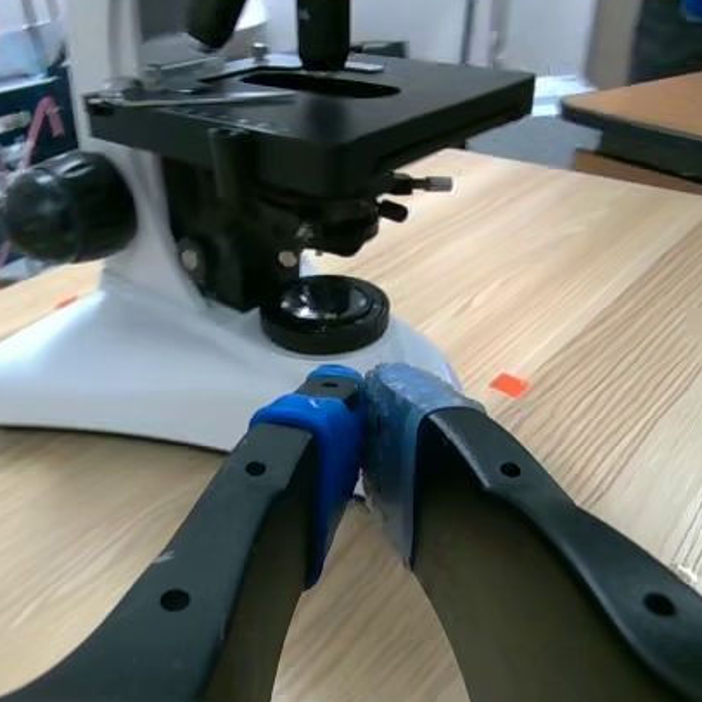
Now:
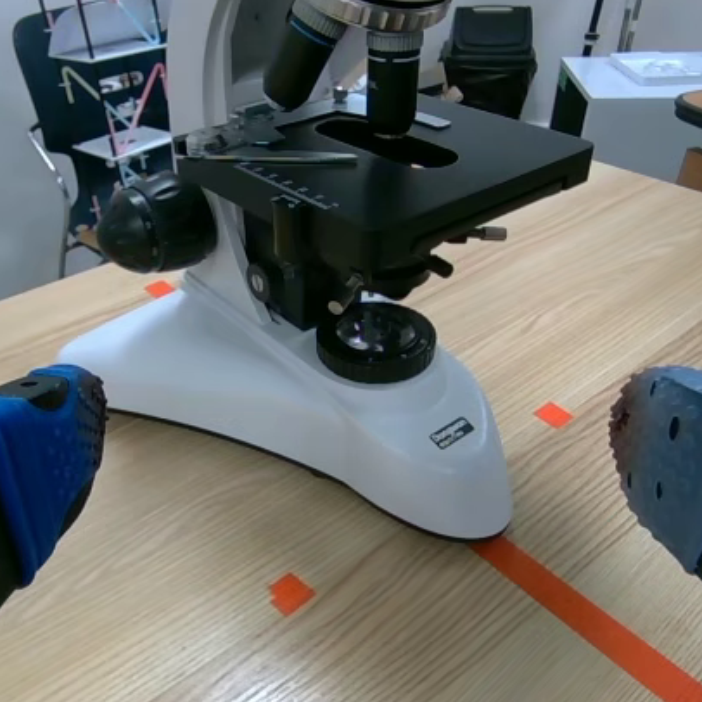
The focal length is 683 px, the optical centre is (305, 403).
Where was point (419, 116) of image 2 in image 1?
[350, 63]
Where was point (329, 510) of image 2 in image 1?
hidden
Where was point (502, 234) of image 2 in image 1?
[448, 181]
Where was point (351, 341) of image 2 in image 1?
[300, 312]
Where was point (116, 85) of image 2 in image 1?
[0, 129]
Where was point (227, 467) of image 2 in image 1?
[172, 475]
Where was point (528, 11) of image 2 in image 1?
[402, 46]
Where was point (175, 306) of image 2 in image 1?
[94, 308]
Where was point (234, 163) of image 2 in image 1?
[157, 108]
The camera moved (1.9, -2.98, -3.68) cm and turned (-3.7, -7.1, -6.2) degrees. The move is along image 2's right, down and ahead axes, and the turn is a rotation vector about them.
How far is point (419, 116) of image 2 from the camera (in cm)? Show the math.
Match in image 1: (350, 63)
Lens distortion: small
With the camera's turn undone = (350, 63) rotated by (3.7, 7.1, 6.2) degrees = (481, 11)
Shift in y = 11 - 116 = -105 px
Pixels from centre = 11 - 403 = -392 px
Depth = (focal length * move down - pixels from centre * move ahead) / shift = (683 * (-2.98) - (-392) * (-3.68)) / (-105) = (-2035.34 - 1442.56) / (-105) = -3477.9 / (-105) = 33.1 cm
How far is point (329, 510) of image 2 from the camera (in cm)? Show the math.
Match in image 1: hidden, so can't triangulate
Estimated depth: about 38.2 cm
